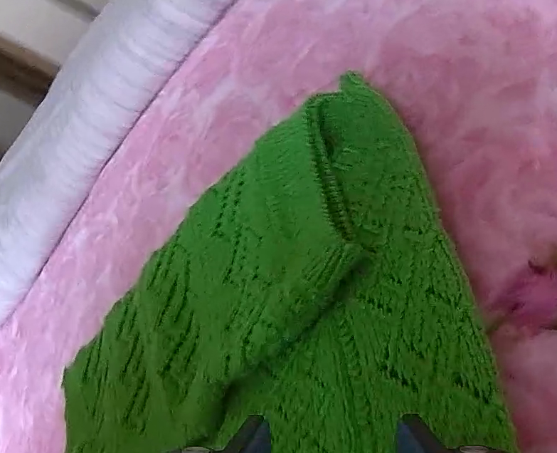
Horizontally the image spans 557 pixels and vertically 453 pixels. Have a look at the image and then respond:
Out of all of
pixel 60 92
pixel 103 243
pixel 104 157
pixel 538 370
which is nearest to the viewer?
pixel 538 370

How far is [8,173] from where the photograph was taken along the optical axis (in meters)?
1.01

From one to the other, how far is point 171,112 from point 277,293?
475 millimetres

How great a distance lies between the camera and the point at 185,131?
60.1 centimetres

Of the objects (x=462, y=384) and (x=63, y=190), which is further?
(x=63, y=190)

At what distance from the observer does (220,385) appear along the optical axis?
26.4 cm

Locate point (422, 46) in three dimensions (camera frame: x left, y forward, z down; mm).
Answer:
(-88, 312, -115)

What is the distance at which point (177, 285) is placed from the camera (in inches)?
13.30

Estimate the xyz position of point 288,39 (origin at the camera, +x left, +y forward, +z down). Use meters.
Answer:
(-0.007, 0.491, -0.181)

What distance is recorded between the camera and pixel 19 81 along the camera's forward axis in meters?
2.38

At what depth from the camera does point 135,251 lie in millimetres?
562

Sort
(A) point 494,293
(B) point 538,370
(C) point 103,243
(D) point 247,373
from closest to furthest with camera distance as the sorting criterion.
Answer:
(B) point 538,370 < (A) point 494,293 < (D) point 247,373 < (C) point 103,243

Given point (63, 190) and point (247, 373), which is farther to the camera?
point (63, 190)

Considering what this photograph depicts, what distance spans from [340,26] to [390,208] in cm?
24.0

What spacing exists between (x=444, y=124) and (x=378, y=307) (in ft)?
0.35

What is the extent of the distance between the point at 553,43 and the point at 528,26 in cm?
2.6

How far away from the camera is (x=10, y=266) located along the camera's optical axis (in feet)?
2.96

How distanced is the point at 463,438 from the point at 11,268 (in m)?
0.93

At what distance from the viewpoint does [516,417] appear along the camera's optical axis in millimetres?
157

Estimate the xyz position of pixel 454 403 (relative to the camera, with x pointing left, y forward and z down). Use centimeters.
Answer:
(-6.0, 16.7, 6.0)

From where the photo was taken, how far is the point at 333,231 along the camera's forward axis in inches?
9.80

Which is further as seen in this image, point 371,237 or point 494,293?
point 371,237

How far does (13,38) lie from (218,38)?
5.218ft
